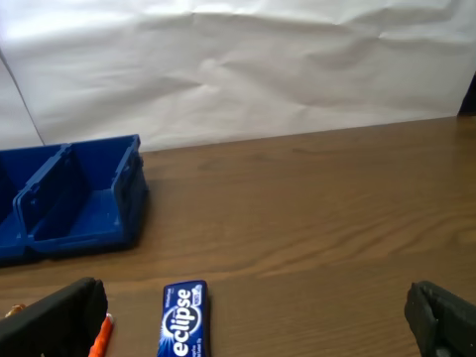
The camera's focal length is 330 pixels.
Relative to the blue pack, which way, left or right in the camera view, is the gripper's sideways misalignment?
right
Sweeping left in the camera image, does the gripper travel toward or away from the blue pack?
toward
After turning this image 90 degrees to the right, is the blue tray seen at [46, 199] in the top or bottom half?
top
